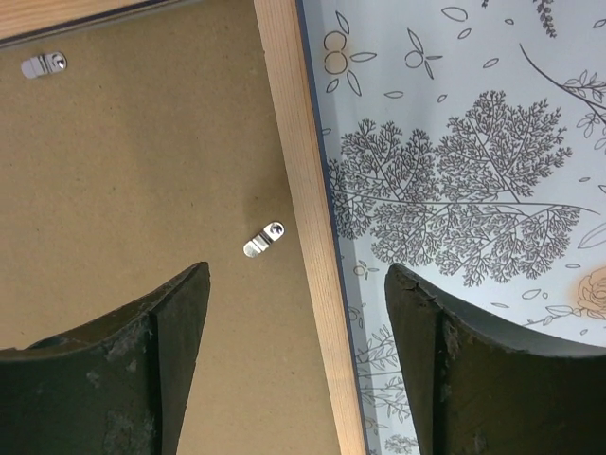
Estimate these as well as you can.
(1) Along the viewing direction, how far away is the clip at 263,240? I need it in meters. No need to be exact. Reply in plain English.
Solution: 0.18 meters, roughly.
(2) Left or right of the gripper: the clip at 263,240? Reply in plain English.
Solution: Easy: left.
